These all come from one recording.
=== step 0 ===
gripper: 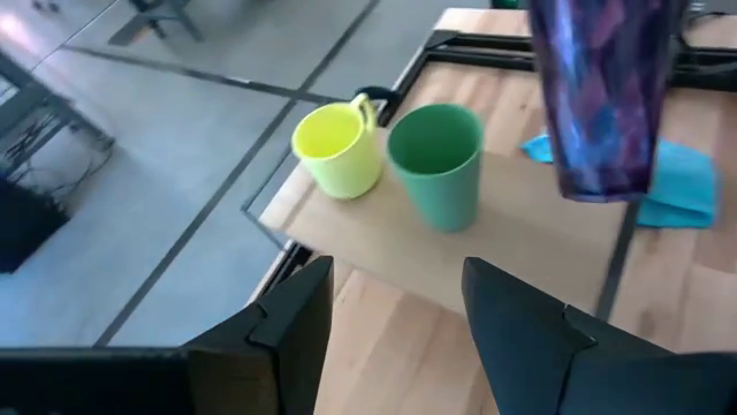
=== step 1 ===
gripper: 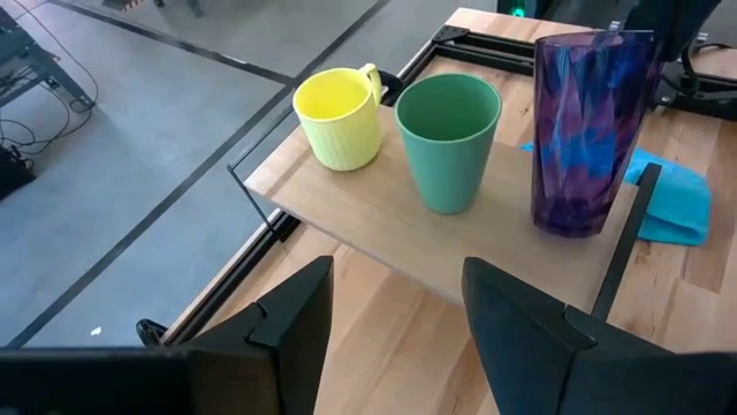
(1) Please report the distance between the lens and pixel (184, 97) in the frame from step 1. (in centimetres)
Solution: 248 cm
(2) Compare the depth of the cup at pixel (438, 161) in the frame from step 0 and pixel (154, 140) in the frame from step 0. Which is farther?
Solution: Pixel (154, 140) in the frame from step 0
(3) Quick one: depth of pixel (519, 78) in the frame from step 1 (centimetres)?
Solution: 70 cm
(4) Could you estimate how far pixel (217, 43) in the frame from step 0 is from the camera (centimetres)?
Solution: 308 cm
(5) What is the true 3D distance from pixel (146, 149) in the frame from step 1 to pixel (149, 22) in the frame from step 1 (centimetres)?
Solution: 169 cm
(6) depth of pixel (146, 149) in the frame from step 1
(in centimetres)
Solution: 223 cm
